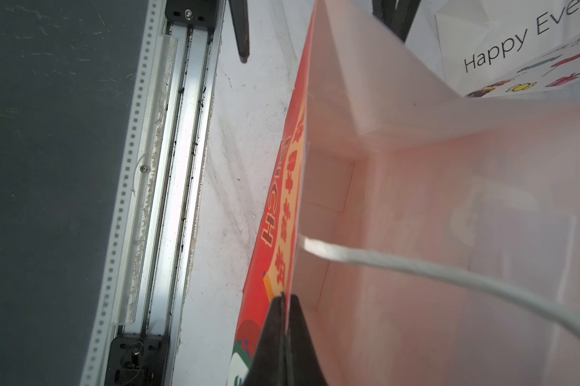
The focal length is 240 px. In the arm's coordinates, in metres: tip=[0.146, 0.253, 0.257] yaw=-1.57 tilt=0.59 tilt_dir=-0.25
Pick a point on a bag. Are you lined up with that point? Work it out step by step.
Bag: pixel (534, 25)
Going straight down, the gripper lands at: (256, 233)
Error right in the picture ≈ 0.298 m
Error up in the picture ≈ 0.226 m
Picture right, in the arm's axes = (cos(yaw), sin(yaw)) = (cos(-1.57), sin(-1.57)) = (0.001, -1.000)
Picture up, in the arm's axes = (-sin(yaw), cos(yaw)) = (1.000, 0.001)
Move = error right * picture right + error up * picture up = 0.298 * (0.001, -1.000) + 0.226 * (1.000, 0.001) = (0.226, -0.298) m
Goal = tip + move = (0.146, 0.253) + (0.226, -0.298) = (0.372, -0.045) m
Length of the move = sqrt(0.226^2 + (-0.298)^2) = 0.374 m
Lined up (within 0.02 m)? 0.374 >= 0.02, so no
